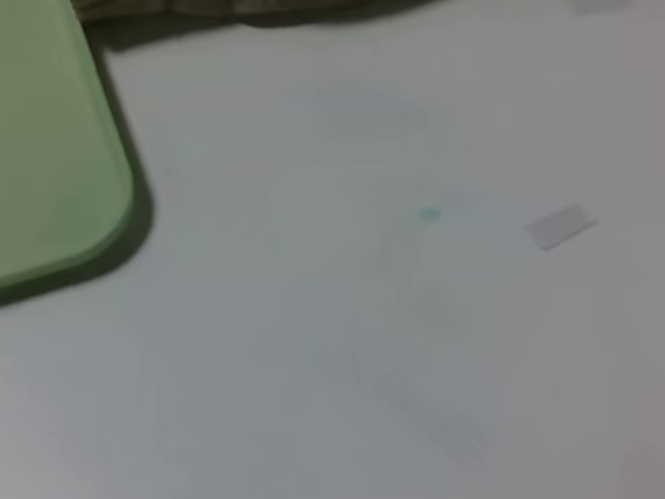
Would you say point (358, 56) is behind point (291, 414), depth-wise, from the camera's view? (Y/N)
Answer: Y.
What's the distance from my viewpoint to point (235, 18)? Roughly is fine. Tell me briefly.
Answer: Roughly 0.44 meters from the viewpoint.
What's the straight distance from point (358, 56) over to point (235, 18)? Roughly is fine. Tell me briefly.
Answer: Around 0.06 meters.
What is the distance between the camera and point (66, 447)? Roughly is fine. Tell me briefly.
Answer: Its depth is about 0.33 meters.
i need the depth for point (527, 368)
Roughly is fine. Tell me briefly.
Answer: About 0.36 meters from the camera.
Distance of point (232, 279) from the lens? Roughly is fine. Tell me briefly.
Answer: Depth: 0.37 meters.
